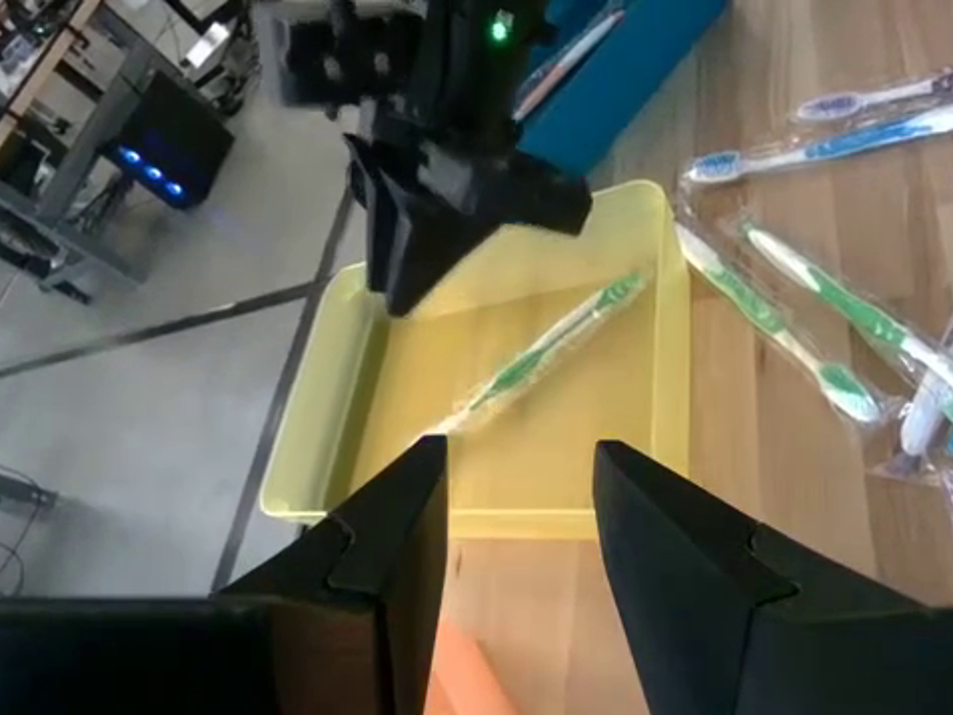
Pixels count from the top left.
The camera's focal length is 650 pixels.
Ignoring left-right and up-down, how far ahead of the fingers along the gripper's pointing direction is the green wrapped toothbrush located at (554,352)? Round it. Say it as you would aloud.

thirty centimetres

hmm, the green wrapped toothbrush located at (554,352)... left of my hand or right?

right

